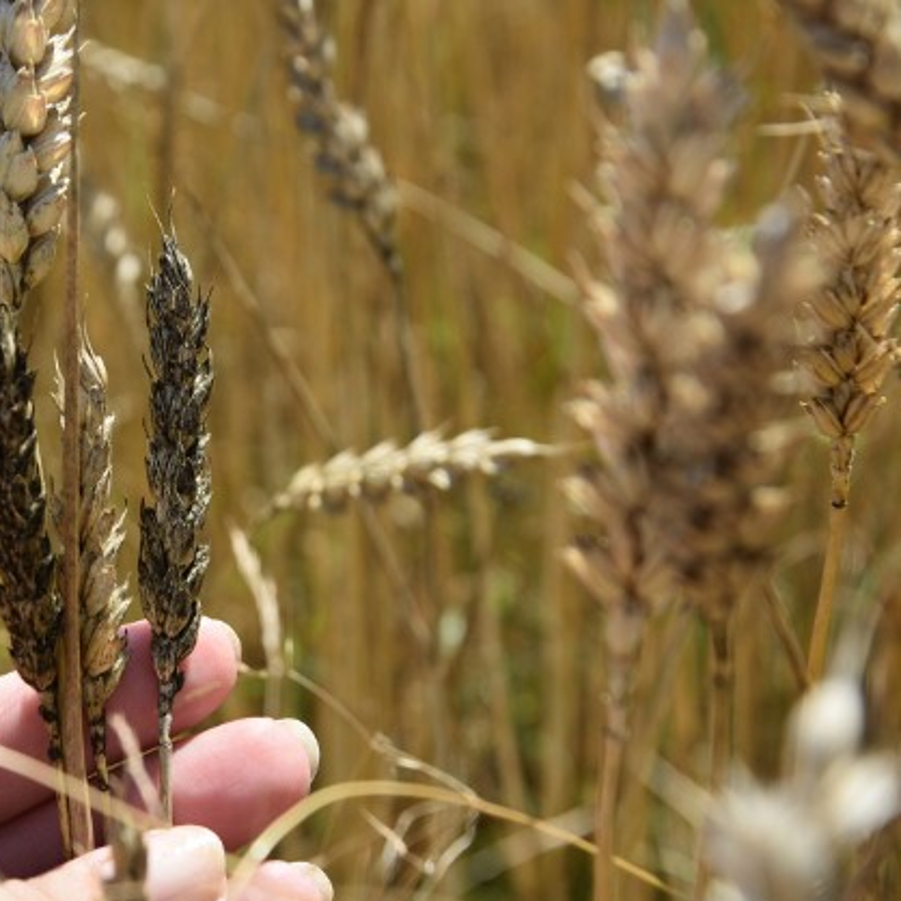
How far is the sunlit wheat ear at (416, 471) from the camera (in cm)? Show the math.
Edge pixels: (272, 499), (559, 448)
True size ~ 6.3 cm
Size in the image = sqrt((559 - 272)**2 + (499 - 448)**2) = 291 px
Focal length ~ 2310 px
Distance = focal length * true size / size in the image = 2310 * 6.3 / 291 = 50.0 cm
